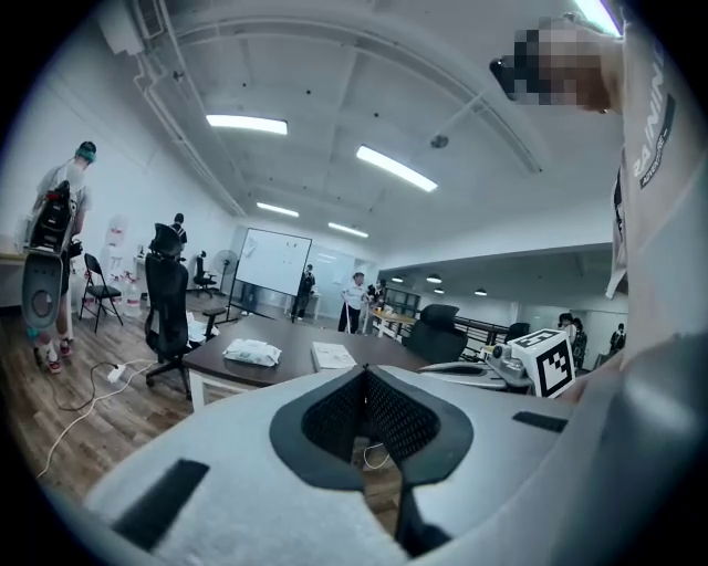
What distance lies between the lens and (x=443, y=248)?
3399mm

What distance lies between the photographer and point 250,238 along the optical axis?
243.0cm

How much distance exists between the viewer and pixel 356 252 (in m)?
5.925

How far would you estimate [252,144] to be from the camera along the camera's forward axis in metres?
2.698

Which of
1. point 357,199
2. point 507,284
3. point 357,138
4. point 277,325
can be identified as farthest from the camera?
point 507,284

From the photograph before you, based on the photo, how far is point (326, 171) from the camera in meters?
3.562

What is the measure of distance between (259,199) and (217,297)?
3.441 metres

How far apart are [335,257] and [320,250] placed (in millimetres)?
582

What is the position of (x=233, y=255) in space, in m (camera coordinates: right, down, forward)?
(-4.028, -0.881, 4.651)

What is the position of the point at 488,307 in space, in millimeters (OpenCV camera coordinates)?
(5496, 1055, 6053)

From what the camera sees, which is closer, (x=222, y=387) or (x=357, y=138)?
(x=222, y=387)

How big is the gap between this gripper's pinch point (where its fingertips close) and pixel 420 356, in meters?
1.153

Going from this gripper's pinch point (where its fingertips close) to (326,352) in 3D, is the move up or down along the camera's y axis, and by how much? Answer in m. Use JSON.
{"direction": "down", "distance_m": 0.270}

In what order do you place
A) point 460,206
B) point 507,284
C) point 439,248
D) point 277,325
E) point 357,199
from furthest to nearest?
point 507,284, point 357,199, point 439,248, point 460,206, point 277,325

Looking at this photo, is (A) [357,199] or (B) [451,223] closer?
(B) [451,223]

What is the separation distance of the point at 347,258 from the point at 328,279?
102.0cm

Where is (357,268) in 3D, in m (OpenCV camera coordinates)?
(-0.033, -0.544, 6.017)

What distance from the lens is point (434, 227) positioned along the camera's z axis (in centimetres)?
374.6

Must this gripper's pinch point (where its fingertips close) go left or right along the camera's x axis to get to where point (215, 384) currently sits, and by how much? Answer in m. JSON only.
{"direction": "left", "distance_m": 0.476}

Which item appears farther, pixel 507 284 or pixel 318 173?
pixel 507 284

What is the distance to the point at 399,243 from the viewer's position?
5224 millimetres

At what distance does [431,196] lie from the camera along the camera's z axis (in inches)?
135.15

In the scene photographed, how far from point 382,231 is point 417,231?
1856 millimetres

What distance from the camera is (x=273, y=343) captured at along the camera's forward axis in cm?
76.1

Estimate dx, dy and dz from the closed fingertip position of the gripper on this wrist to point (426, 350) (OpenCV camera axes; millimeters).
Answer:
(465, 423, 970)

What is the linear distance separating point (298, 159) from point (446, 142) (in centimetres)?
329.3

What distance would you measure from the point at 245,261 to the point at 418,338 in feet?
8.912
